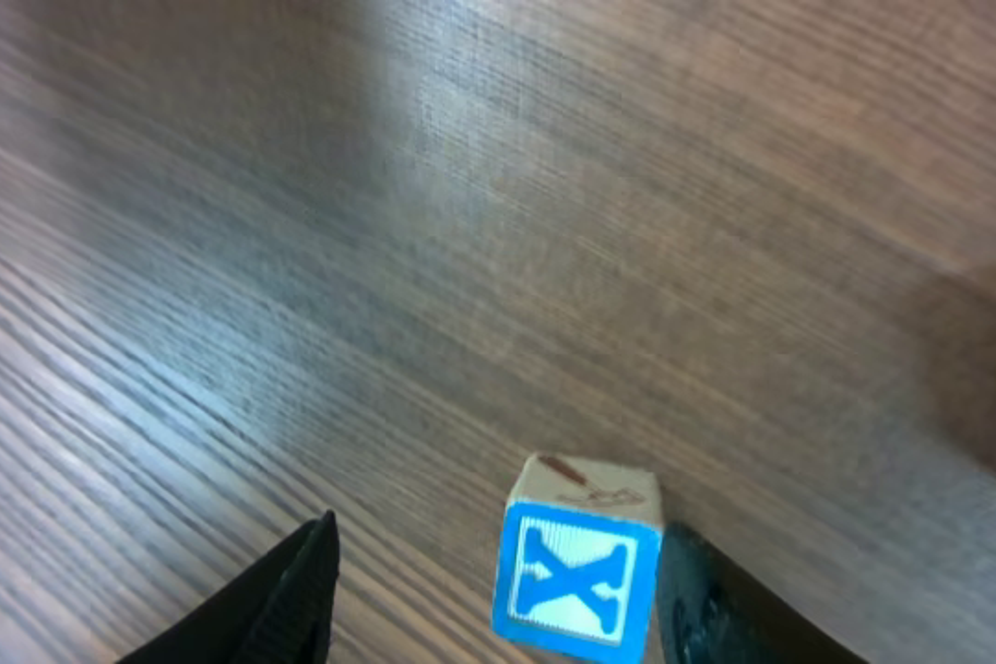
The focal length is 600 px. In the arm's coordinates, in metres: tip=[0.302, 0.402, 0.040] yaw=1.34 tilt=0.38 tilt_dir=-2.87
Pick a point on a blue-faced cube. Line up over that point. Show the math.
Blue-faced cube: pixel (583, 522)
Where the gripper would land: (514, 510)
Error right in the picture ≈ 0.013 m
Error up in the picture ≈ -0.001 m
Picture right, in the arm's axes = (cos(yaw), sin(yaw)) = (cos(1.34), sin(1.34)) = (0.229, 0.973)
Picture up, in the arm's axes = (-sin(yaw), cos(yaw)) = (-0.973, 0.229)
Move = error right · picture right + error up · picture up = 0.013 · (0.229, 0.973) + (-0.001) · (-0.973, 0.229) = (0.004, 0.012) m
Target = tip + move = (0.302, 0.402) + (0.004, 0.012) = (0.306, 0.414) m
Distance to move = √(0.004² + 0.012²) = 0.013 m
Lined up before moving (within 0.02 m)? 0.013 < 0.02, so yes
